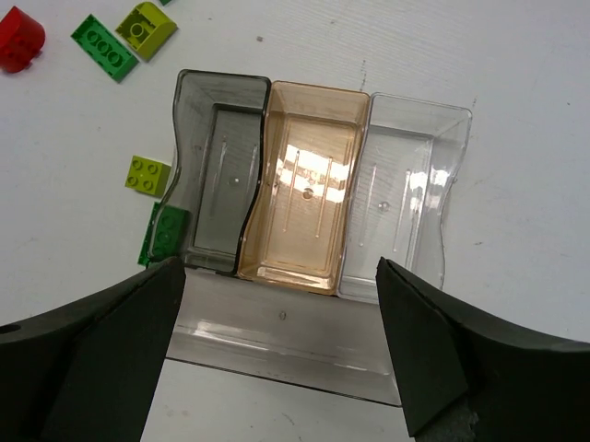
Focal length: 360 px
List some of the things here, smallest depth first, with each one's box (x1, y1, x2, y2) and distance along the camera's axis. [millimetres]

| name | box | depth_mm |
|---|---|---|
| lime green toy brick | [151, 205, 189, 261] | 324 |
| gray transparent plastic tray | [164, 77, 471, 406] | 339 |
| clear plastic tray | [338, 93, 471, 303] | 339 |
| clear plastic tray | [167, 269, 400, 405] | 342 |
| lime green toy brick | [125, 156, 171, 197] | 343 |
| orange transparent plastic tray | [238, 82, 370, 295] | 348 |
| lime green toy brick | [116, 2, 178, 61] | 353 |
| red toy block | [0, 6, 45, 73] | 354 |
| clear plastic tray | [155, 70, 270, 273] | 356 |
| green toy brick | [71, 15, 138, 82] | 363 |

